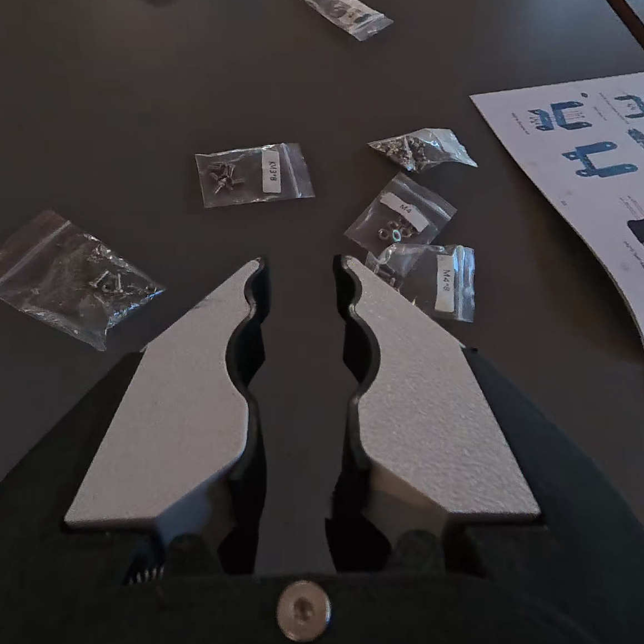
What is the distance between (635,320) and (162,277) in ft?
0.81

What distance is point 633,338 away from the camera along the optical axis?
24.8cm

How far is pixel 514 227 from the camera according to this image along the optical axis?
0.27 m

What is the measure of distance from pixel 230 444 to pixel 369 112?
269mm

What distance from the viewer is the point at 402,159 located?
267 mm

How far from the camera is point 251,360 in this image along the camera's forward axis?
0.11 m

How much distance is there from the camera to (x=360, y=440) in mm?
76

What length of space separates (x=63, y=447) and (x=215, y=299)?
1.91 inches

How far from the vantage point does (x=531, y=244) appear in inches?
10.38

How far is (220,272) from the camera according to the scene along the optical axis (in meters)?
0.22

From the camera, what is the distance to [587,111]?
1.055ft

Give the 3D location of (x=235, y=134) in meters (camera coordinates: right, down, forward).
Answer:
(-0.053, -0.114, 0.262)

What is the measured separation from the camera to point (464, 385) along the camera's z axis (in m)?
0.09

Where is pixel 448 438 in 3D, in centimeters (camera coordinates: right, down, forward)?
(2.1, 1.9, 7.7)

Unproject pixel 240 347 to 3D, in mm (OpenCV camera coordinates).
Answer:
(-18, 5, 98)
